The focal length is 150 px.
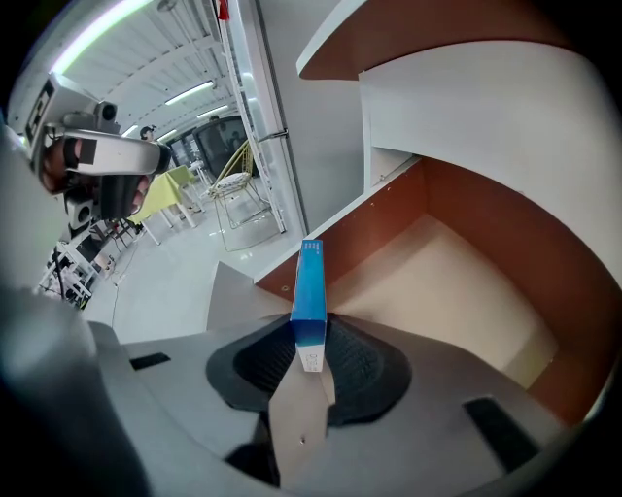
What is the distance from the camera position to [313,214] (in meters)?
0.58

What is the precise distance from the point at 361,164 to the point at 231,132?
47.58 inches

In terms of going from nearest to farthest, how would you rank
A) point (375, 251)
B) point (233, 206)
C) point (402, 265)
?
point (402, 265)
point (375, 251)
point (233, 206)

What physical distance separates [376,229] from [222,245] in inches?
59.18

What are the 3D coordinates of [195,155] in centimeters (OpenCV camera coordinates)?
(-379.3, -290.4, 366.7)

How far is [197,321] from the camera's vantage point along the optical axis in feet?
2.65

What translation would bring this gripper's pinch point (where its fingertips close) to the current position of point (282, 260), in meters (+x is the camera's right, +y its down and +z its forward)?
(-0.030, -0.031, 0.078)

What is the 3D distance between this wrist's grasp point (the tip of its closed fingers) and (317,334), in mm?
21

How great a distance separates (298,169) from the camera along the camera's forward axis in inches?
17.95

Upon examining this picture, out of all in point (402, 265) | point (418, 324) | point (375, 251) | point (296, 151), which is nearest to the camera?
point (418, 324)

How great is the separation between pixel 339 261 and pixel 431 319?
139mm

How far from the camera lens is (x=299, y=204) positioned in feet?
1.77

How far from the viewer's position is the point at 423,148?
0.08 m

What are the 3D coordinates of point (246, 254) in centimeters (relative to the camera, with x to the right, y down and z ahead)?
(-53.7, 9.3, 116.0)

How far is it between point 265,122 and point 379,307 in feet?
1.66

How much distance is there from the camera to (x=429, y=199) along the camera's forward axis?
17.7cm

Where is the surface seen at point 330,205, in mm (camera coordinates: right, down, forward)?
(82, -158, 587)

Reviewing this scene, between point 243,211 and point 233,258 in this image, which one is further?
point 243,211

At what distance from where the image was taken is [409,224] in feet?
0.67

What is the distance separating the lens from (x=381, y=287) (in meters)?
0.19

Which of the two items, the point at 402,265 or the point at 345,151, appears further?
the point at 345,151

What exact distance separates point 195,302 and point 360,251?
1.27 m

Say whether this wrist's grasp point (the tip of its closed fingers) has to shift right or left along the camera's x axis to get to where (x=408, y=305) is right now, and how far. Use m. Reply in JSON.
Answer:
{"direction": "right", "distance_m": 0.127}

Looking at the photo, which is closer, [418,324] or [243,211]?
[418,324]

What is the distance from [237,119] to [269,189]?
74.9 centimetres

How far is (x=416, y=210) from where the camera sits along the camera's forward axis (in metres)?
0.19

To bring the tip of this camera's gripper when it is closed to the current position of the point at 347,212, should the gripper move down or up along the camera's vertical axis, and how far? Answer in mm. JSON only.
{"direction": "up", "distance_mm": 90}
